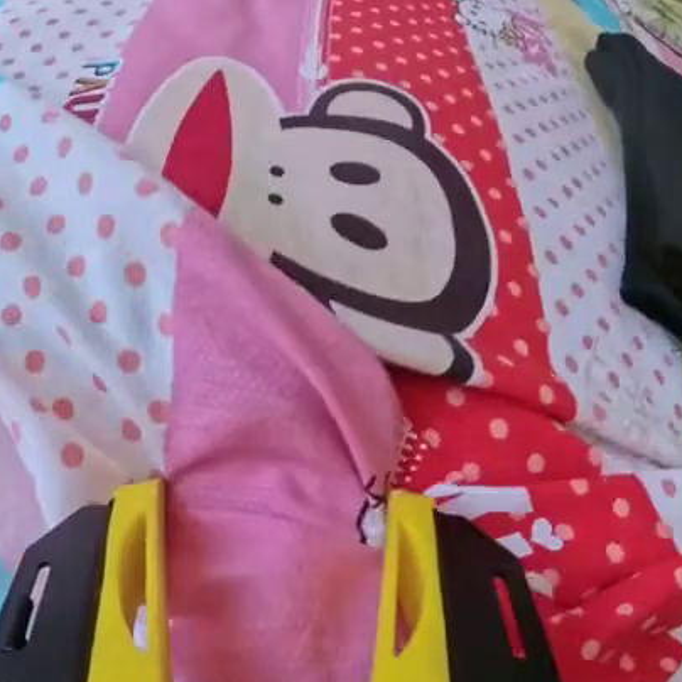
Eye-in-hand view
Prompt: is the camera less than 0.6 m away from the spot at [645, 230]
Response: Yep

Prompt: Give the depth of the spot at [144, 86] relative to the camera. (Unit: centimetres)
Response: Approximately 20.8 cm.

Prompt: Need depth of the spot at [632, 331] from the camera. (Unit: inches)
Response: Approximately 9.7 in.

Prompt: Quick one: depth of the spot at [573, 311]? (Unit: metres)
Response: It's 0.233 m away.

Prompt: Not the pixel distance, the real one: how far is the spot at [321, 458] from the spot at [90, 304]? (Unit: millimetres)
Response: Straight line: 94 mm.

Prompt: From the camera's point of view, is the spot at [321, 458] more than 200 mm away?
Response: Nope

